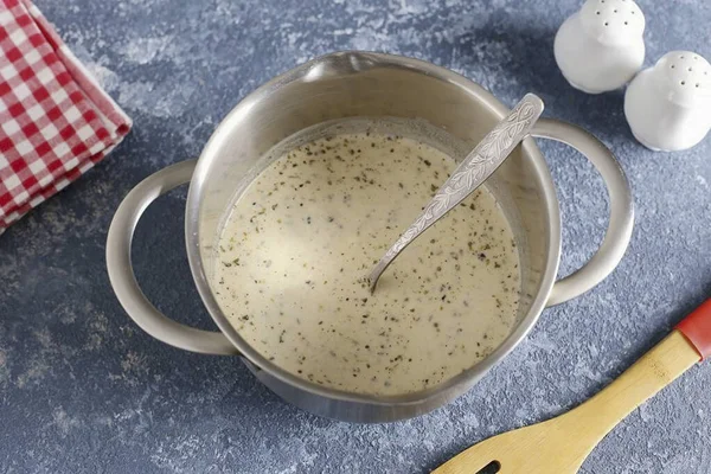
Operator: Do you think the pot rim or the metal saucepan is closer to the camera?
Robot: the pot rim
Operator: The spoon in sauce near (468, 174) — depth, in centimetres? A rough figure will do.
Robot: approx. 73 centimetres
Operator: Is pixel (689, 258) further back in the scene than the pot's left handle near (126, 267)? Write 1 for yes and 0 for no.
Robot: 1
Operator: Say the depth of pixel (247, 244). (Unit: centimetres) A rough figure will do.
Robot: approx. 80 centimetres
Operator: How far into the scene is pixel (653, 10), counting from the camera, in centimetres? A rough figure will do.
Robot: approx. 87 centimetres
